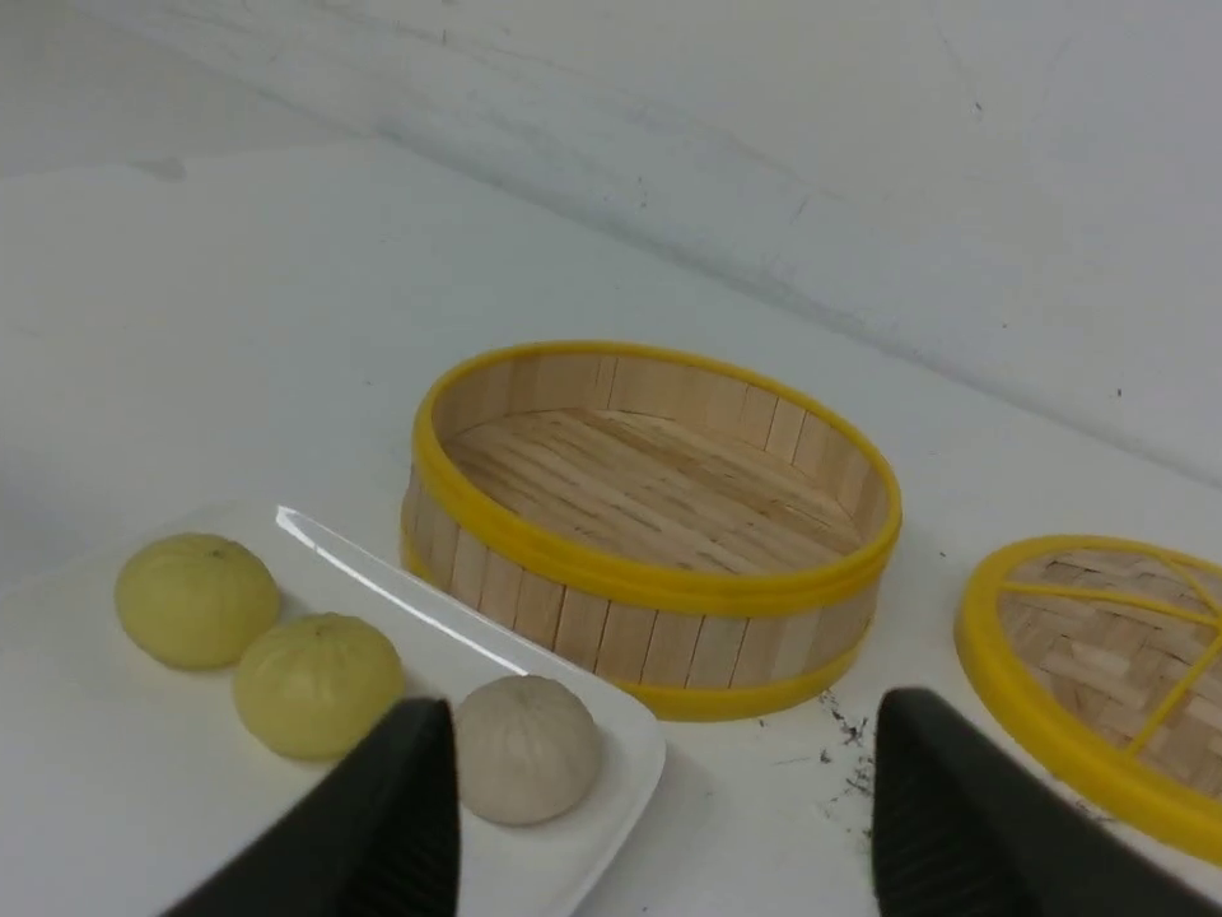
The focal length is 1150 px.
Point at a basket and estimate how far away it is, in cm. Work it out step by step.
Location: (653, 504)
Edges: (436, 385), (865, 632)
Size in pixels = √((865 - 436)² + (632 - 385)²) = 495 px
Actual size ≈ 22.6 cm
Distance from the camera = focal length · actual size / size in pixels = 1150 · 22.6 / 495 = 52.5 cm
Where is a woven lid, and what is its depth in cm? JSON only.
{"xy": [1213, 715], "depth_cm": 47.7}
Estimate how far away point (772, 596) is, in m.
0.439
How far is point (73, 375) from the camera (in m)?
0.621
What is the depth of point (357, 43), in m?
1.168
